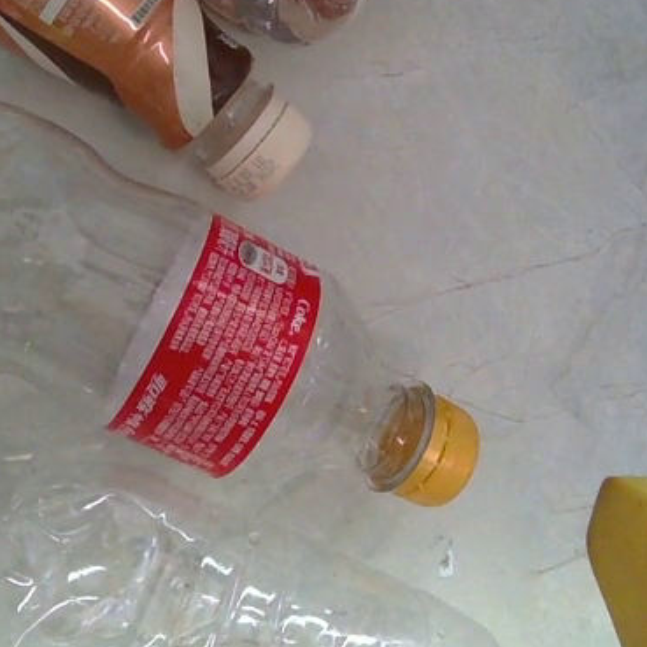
In the frame, are the gripper jaws left or right of the orange cap seen at (447, 453)?
left
Picture the gripper moving 1in forward the way it points: would its fingertips end up short of the orange cap seen at (447, 453)? Return a boolean.
true
